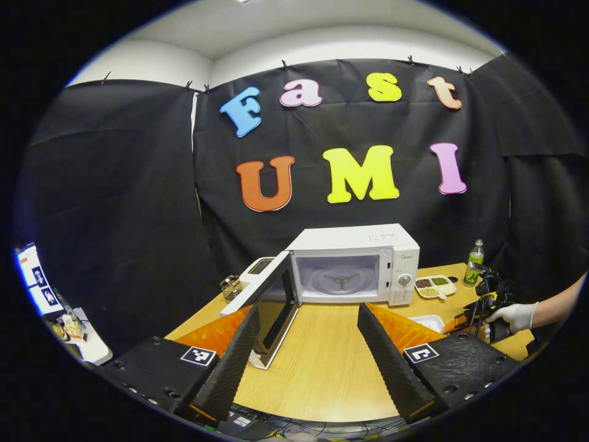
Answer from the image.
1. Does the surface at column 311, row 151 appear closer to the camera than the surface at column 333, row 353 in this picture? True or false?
false
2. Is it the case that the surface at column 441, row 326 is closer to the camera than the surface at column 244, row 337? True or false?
false
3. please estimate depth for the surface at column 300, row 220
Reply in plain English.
In camera coordinates, the surface at column 300, row 220 has a depth of 0.923 m.
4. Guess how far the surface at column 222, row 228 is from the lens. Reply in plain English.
Seen from the camera, the surface at column 222, row 228 lies at a depth of 1.011 m.
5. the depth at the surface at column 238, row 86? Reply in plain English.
Seen from the camera, the surface at column 238, row 86 lies at a depth of 0.876 m.
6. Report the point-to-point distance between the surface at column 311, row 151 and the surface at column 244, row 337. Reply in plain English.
A straight line from the surface at column 311, row 151 to the surface at column 244, row 337 would be 0.909 m long.
